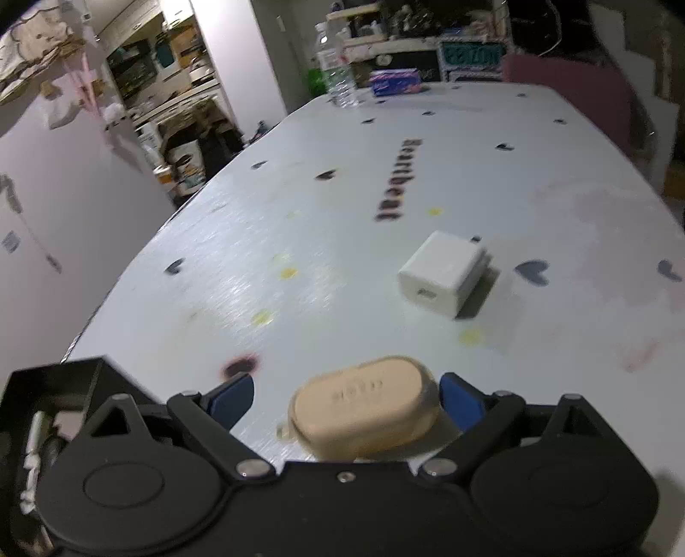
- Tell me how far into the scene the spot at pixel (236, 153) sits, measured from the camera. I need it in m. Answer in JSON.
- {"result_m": 1.453}
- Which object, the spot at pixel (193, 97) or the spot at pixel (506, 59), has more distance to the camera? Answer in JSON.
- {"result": "spot at pixel (193, 97)"}
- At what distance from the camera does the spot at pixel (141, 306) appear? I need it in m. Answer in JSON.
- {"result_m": 0.292}
